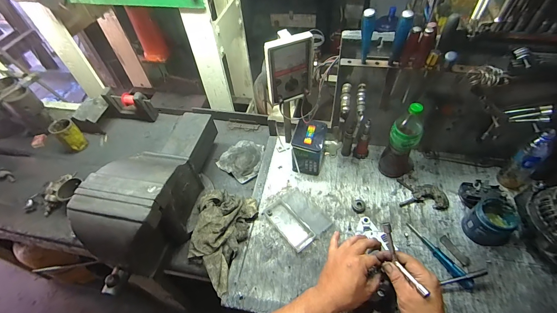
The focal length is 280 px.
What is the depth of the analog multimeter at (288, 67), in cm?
73.2
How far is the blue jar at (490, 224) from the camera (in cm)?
71.4
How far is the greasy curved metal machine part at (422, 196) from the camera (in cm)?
83.1
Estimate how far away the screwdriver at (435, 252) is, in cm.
71.6
